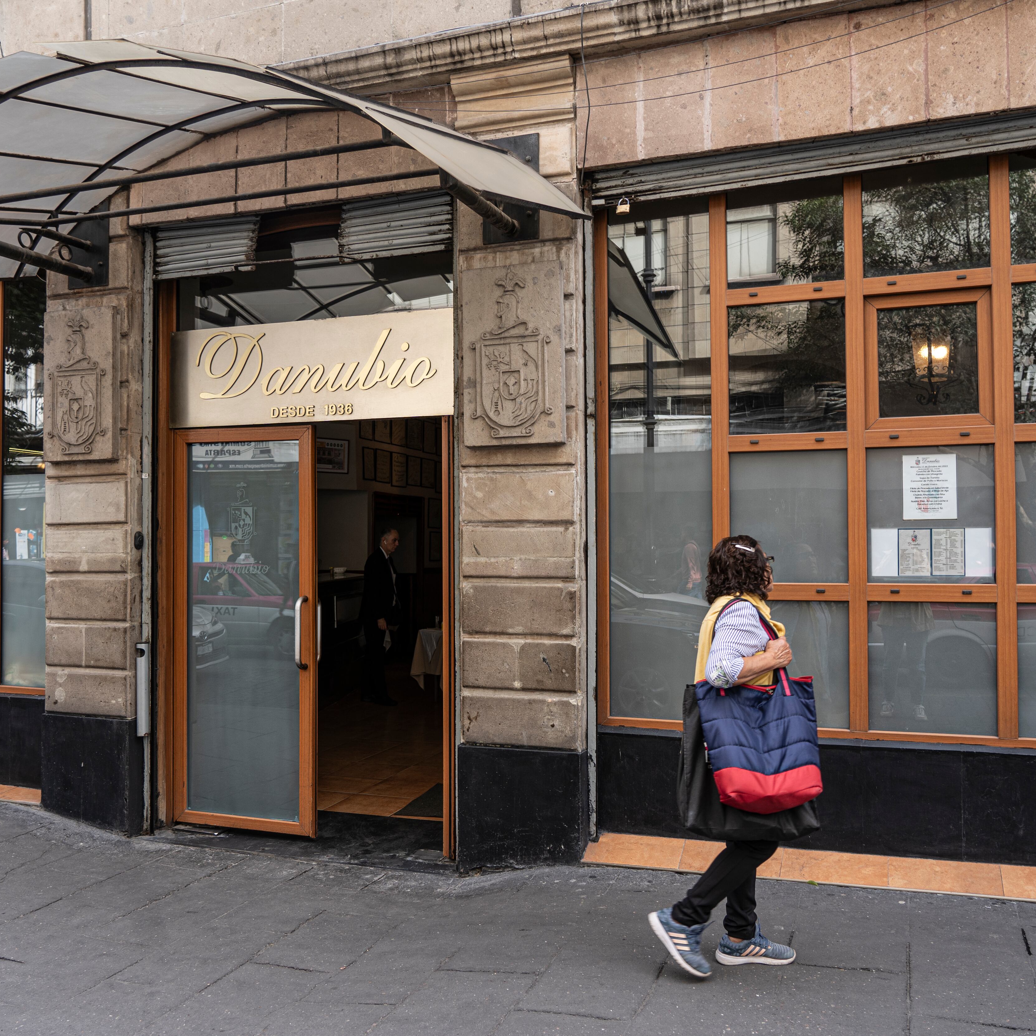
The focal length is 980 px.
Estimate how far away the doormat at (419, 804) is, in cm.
696.1
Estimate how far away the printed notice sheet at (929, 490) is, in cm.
528.1
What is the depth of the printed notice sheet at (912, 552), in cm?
531.6
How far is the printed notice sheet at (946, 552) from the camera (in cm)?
526.6
